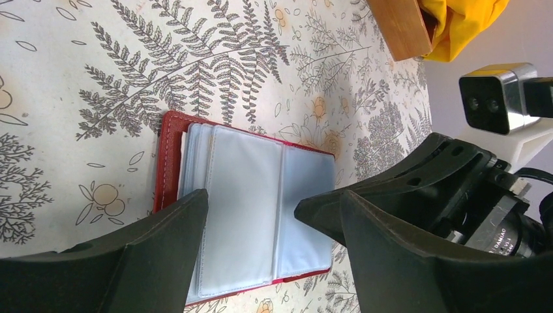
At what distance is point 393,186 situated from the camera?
186 mm

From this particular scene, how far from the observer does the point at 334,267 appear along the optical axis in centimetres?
26.1

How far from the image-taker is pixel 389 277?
0.279 feet

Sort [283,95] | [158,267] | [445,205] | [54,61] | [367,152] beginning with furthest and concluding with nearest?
1. [367,152]
2. [283,95]
3. [445,205]
4. [54,61]
5. [158,267]

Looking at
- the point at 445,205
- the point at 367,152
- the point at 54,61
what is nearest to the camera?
the point at 54,61

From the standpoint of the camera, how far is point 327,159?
0.242 m

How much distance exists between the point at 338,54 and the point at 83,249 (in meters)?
0.269

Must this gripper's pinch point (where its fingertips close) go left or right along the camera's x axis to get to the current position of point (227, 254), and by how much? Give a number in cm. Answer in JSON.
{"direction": "left", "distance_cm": 2.7}

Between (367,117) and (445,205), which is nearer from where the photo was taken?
(445,205)

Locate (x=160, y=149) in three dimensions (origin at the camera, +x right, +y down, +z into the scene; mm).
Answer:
(-62, -5, 147)

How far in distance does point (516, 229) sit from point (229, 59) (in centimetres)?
22.0

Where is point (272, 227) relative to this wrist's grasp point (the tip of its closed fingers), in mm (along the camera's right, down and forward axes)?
(-1, 28, 42)

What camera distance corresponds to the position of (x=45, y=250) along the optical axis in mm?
112

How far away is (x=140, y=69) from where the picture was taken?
0.465 ft

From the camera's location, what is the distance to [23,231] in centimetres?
10.8

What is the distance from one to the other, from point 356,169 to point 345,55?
0.392 feet

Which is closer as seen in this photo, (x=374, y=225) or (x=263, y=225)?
(x=374, y=225)

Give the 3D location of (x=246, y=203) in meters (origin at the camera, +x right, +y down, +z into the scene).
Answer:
(-0.020, 0.028, 0.176)

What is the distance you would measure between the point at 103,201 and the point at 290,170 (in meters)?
0.121

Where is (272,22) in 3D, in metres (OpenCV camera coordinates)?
(-0.004, -0.105, 0.213)

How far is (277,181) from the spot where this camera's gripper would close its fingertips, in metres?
0.048

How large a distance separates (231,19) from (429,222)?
185mm

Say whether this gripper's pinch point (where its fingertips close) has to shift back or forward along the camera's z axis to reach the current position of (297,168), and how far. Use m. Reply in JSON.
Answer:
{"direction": "forward", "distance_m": 0.064}

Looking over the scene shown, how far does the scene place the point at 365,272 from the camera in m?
0.108

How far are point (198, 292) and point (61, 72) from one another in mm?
123

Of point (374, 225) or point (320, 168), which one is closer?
point (374, 225)

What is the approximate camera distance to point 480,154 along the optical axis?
0.546ft
